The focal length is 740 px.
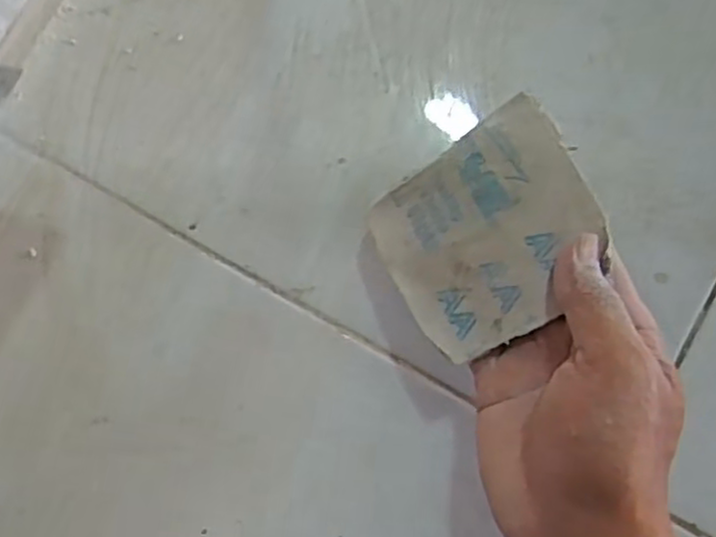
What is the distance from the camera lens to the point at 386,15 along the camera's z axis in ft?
1.372

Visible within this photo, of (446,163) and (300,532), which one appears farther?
(300,532)

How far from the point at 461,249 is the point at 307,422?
125 mm

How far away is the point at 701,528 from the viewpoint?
374 millimetres

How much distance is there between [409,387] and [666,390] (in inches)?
5.80

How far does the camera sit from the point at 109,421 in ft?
1.290

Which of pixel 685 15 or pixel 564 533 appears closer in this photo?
pixel 564 533

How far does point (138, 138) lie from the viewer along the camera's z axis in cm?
41.4

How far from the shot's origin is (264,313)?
1.301ft

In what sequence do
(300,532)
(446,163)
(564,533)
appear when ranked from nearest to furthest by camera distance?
1. (564,533)
2. (446,163)
3. (300,532)

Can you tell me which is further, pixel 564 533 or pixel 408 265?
pixel 408 265

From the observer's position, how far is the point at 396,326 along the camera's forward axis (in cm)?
39.4

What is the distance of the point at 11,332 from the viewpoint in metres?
0.398

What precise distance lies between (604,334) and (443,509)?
5.96 inches

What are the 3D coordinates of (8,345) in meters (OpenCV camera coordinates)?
(-0.187, 0.041, 0.397)

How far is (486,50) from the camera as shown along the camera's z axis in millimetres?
411

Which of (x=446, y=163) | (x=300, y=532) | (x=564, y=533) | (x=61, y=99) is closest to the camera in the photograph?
(x=564, y=533)

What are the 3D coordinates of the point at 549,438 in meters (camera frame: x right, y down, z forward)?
(0.070, 0.062, 0.270)

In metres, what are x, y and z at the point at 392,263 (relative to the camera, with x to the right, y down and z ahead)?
(0.016, -0.003, 0.352)

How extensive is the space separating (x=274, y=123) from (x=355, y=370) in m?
0.142

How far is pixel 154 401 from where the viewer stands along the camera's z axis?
39.4cm

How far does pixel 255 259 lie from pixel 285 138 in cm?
6.9

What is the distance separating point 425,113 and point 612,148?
103 millimetres
